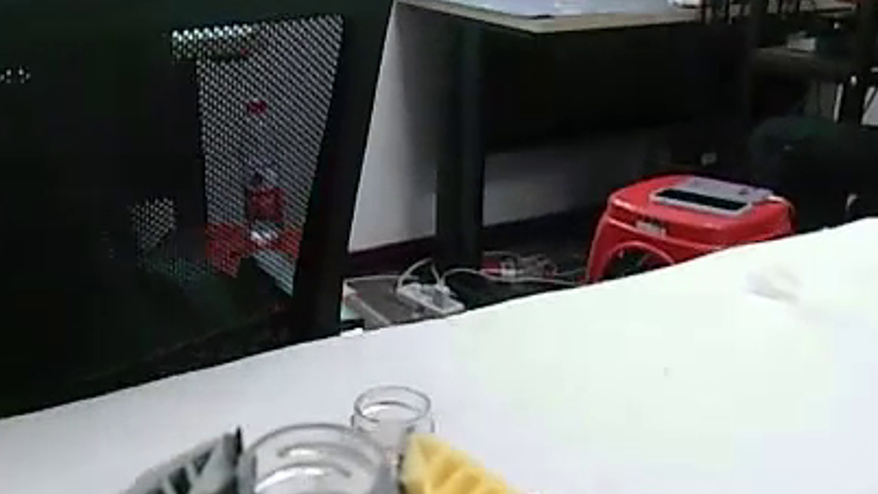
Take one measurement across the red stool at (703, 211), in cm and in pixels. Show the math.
Real span ≈ 34.0 cm
Edges: (594, 238), (774, 195)
Span in pixels = √((774 − 594)² + (238 − 195)²) = 185 px
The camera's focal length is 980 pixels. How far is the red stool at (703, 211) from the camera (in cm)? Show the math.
Depth = focal length × real span / span in pixels = 980 × 34.0 / 185 = 180.1 cm
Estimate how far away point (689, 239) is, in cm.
176.5
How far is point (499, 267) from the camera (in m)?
2.665
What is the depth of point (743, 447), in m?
0.432
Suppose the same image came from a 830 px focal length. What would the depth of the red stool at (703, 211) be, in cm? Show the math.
Depth = focal length × real span / span in pixels = 830 × 34.0 / 185 = 152.5 cm
